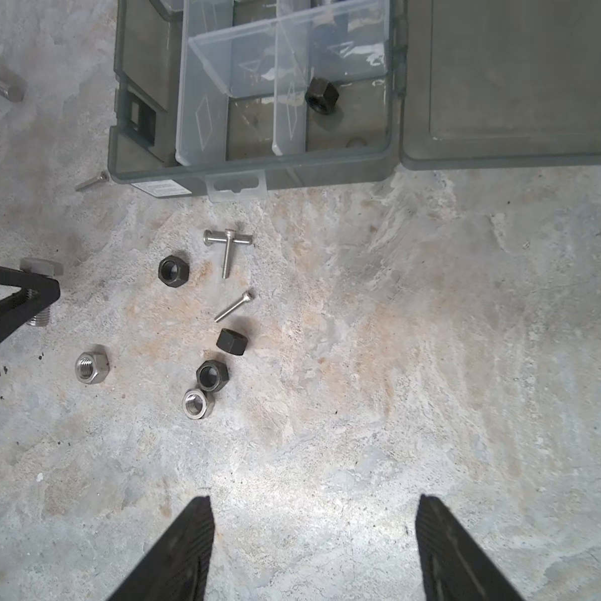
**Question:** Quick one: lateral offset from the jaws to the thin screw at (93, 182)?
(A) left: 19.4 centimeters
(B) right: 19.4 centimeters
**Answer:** (A) left: 19.4 centimeters

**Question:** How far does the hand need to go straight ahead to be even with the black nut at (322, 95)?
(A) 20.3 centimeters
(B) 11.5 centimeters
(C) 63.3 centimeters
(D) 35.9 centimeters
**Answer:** (A) 20.3 centimeters

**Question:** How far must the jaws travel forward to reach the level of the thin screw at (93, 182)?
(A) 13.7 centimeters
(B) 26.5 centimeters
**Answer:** (B) 26.5 centimeters

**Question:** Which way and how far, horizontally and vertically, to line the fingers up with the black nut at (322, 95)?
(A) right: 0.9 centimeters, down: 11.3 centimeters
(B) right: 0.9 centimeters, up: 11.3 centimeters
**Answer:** (B) right: 0.9 centimeters, up: 11.3 centimeters

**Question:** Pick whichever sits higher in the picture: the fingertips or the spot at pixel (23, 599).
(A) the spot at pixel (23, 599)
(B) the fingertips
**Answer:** (B) the fingertips

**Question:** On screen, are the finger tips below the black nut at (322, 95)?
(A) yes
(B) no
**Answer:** (A) yes

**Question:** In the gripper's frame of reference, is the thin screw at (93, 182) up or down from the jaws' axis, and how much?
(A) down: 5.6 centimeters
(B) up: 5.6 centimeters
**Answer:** (B) up: 5.6 centimeters

